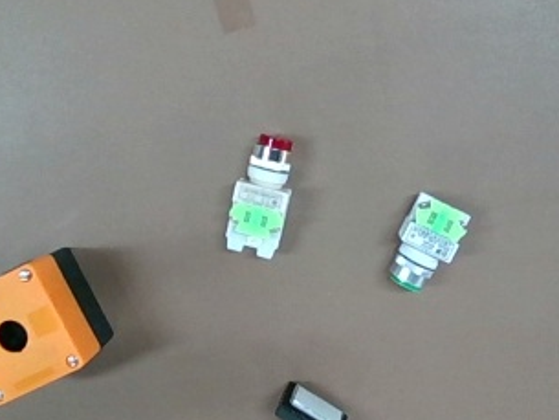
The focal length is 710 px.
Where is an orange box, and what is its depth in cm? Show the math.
Pixel: (32, 325)
Edges: (4, 276), (55, 378)
Size in pixels = √((55 − 4)² + (378 − 276)²) = 114 px
Actual size ≈ 7.4 cm
Depth = focal length × actual size / size in pixels = 710 × 7.4 / 114 = 46.1 cm
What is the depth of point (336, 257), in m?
0.51
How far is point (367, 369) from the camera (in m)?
0.52
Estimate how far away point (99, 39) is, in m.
0.50
